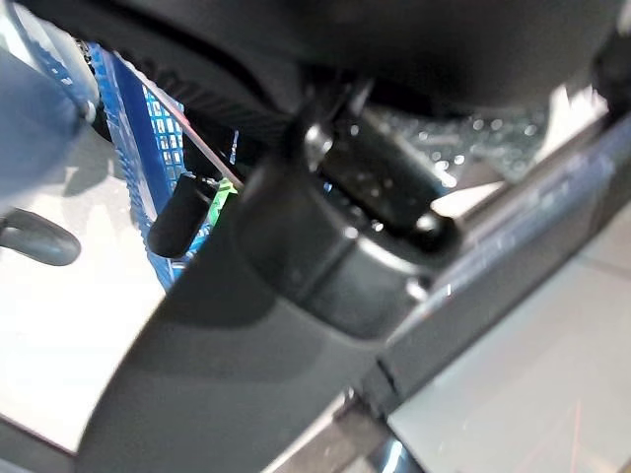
camera distance: the surface at (156, 291) less than the surface at (554, 162)?
yes
what's the real distance the surface at (613, 46) to the surface at (156, 291)
Roughly is fine.
1.30 metres
Depth reading at the surface at (536, 213)? Roughly is fine.
0.75 metres
Which is nearer to us in this shot, the surface at (535, 217) or the surface at (617, 104)?
the surface at (535, 217)
